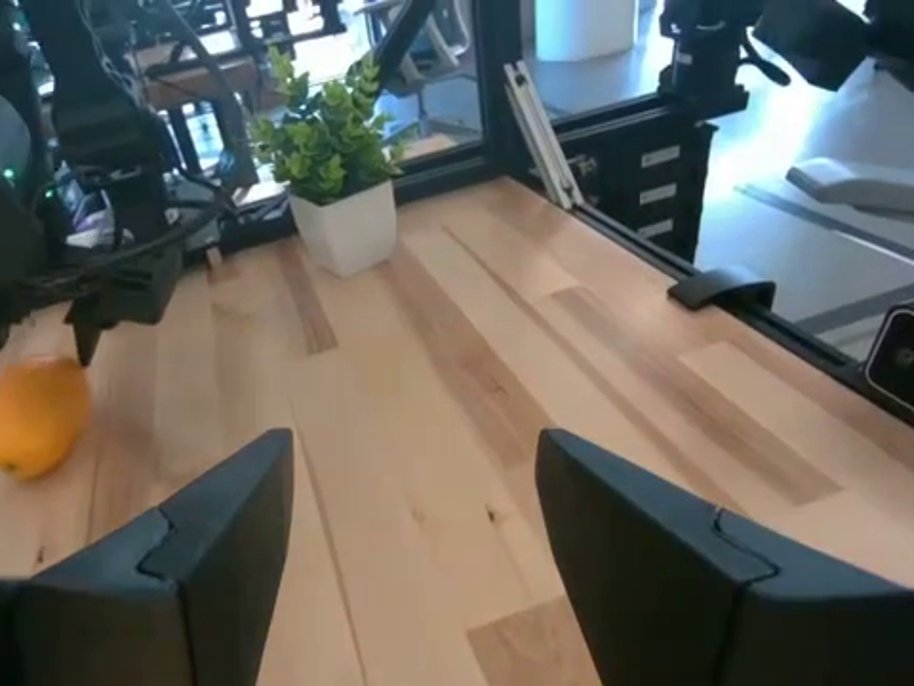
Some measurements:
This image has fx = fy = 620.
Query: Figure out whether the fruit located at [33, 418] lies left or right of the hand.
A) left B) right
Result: A
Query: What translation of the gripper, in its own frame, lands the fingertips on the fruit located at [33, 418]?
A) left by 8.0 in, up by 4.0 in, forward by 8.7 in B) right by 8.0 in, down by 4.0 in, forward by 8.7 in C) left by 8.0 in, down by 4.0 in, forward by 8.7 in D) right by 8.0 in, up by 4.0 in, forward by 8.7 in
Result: C
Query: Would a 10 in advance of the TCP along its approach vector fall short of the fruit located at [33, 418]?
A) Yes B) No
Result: B
